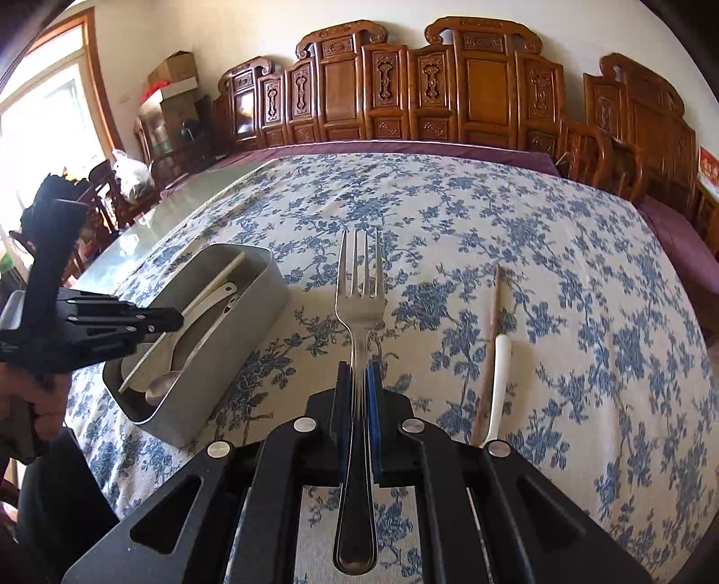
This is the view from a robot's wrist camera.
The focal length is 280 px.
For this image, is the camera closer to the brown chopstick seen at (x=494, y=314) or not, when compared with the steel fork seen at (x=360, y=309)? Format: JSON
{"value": false}
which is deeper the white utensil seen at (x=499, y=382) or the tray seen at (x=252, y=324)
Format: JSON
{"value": "tray"}
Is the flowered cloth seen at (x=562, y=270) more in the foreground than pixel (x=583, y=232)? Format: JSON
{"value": true}
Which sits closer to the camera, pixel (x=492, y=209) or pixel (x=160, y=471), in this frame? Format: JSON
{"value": "pixel (x=160, y=471)"}
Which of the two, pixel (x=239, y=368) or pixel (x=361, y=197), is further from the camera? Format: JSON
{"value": "pixel (x=361, y=197)"}
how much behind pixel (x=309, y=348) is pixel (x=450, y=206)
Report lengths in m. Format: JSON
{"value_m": 0.139}
